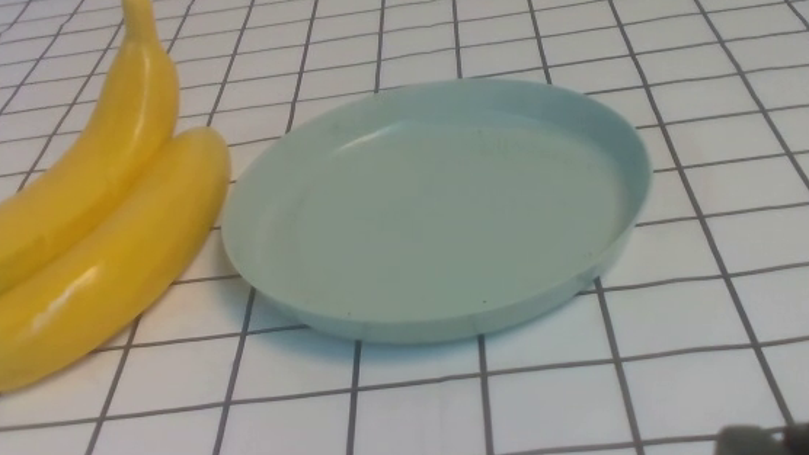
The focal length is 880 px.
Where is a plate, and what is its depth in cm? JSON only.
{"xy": [438, 211], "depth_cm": 40.2}
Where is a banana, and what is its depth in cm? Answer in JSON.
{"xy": [41, 326], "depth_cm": 33.6}
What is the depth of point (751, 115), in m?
0.435
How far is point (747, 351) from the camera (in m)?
0.315
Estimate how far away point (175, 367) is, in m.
0.348
